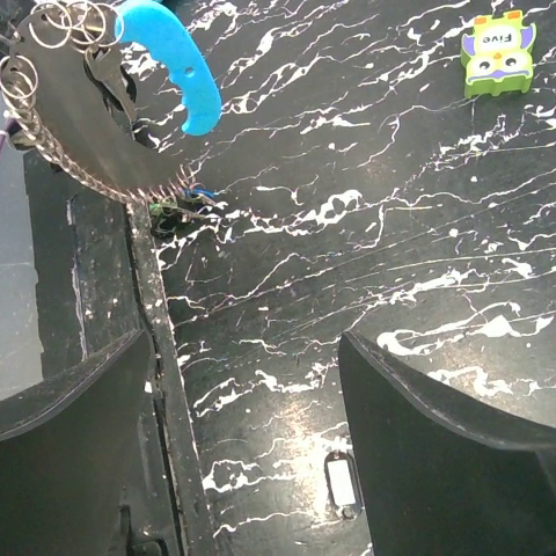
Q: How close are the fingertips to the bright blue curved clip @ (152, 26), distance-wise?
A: Approximately 8.1 in.
